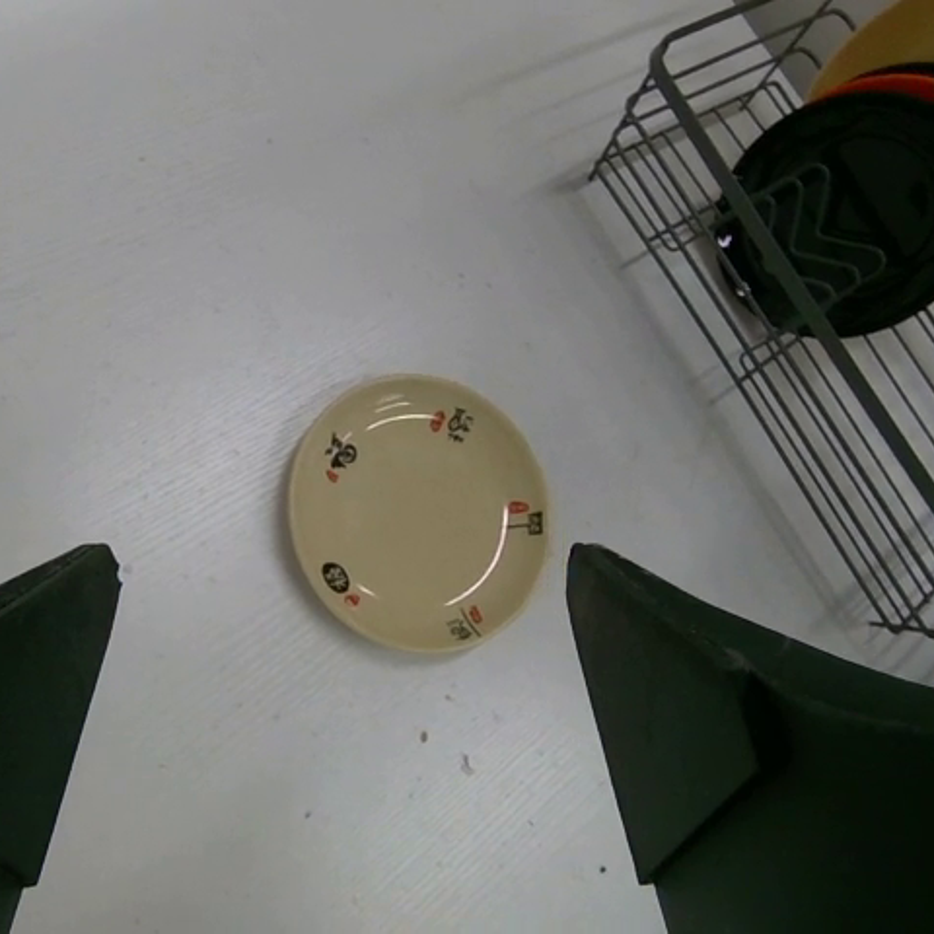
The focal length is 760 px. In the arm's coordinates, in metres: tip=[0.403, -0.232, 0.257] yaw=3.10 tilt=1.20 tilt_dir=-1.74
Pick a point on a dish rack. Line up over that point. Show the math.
Dish rack: pixel (872, 409)
Spot straight below the gripper: (199, 649)
Gap right in the image ≈ 0.340 m
Gap up in the image ≈ 0.126 m
Image right, in the arm's axes = (cos(yaw), sin(yaw)) = (cos(3.10), sin(3.10)) = (-0.999, 0.042)
Image up, in the arm's axes = (-sin(yaw), cos(yaw)) = (-0.042, -0.999)
Move = gap right * image right + gap up * image up = 0.340 * (-0.999, 0.042) + 0.126 * (-0.042, -0.999) = (-0.345, -0.112) m
New position = tip + move = (0.403, -0.232) + (-0.345, -0.112) = (0.058, -0.344) m
Distance to move = sqrt((-0.345)^2 + (-0.112)^2) = 0.363 m
Lined up before the move (within 0.02 m)? 0.363 >= 0.02, so no
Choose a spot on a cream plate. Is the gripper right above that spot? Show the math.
Cream plate: pixel (419, 487)
Spot straight below the gripper: (199, 649)
Gap right in the image ≈ 0.113 m
Gap up in the image ≈ 0.090 m
Image right, in the arm's axes = (cos(yaw), sin(yaw)) = (cos(3.10), sin(3.10)) = (-0.999, 0.042)
Image up, in the arm's axes = (-sin(yaw), cos(yaw)) = (-0.042, -0.999)
Move = gap right * image right + gap up * image up = 0.113 * (-0.999, 0.042) + 0.090 * (-0.042, -0.999) = (-0.117, -0.085) m
New position = tip + move = (0.403, -0.232) + (-0.117, -0.085) = (0.286, -0.317) m
Distance to move = sqrt((-0.117)^2 + (-0.085)^2) = 0.145 m
Lined up (within 0.02 m)? 0.145 >= 0.02, so no
